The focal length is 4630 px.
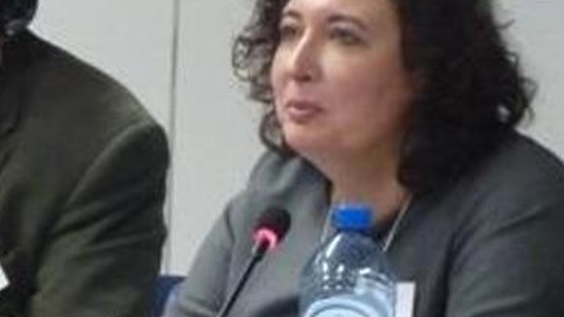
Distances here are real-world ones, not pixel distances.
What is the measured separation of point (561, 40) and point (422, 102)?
2.63m

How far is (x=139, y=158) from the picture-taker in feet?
20.5

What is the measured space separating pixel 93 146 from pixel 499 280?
0.93 meters

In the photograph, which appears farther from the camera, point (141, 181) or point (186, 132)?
point (186, 132)

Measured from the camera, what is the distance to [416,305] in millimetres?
5549

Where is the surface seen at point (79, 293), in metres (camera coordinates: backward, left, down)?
(-6.06, 0.26, 0.18)

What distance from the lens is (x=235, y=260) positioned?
19.1 ft

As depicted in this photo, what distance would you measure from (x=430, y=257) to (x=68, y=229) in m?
0.75

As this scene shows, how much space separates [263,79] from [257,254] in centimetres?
95

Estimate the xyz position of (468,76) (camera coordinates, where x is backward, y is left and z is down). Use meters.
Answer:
(-5.68, -0.23, -0.10)

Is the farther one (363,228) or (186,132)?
(186,132)

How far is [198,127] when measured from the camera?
874 cm

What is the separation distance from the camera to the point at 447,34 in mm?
5715

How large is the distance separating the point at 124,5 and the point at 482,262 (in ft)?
10.9

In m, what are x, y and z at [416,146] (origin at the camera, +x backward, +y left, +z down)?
(-5.63, -0.16, -0.02)

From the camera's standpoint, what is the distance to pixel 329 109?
5585 millimetres

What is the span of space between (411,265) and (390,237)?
0.23 ft

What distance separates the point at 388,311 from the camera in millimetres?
5427

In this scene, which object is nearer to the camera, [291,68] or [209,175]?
[291,68]

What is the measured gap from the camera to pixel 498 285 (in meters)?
5.46

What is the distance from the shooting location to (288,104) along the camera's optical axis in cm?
563
